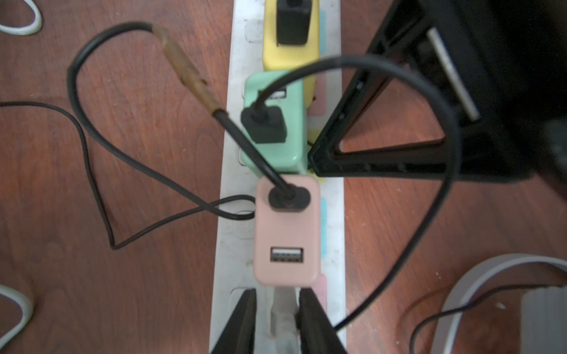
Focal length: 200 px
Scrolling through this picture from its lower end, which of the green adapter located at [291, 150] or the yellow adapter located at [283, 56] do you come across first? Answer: the green adapter
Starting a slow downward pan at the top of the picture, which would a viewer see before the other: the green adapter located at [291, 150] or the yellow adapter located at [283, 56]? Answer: the yellow adapter
